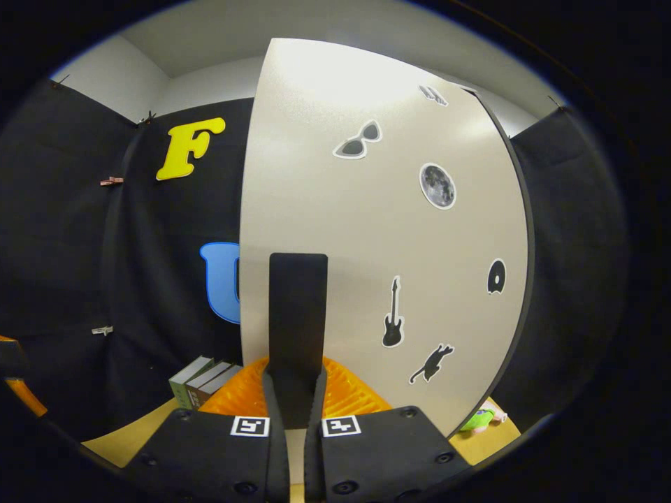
### Determine whether the spot @ <298, 314> or the spot @ <202, 381> is closer to the camera.
spot @ <298, 314>

### Checking: how far is the spot @ <377, 209> from my camera right now, in centimetres?
17.8

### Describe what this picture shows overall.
A fisheye view over a black and orange gripper shows a large pale panel with stickers such as a guitar and sunglasses, in front of black cloth with colorful letters hung on it.

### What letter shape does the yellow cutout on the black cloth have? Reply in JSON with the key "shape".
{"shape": "letter F"}

### what is distance of the point at <259, 295> to the camera
Use centimetres.
14.9

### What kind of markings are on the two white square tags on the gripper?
The tags carry black-and-white fiducial marker patterns.

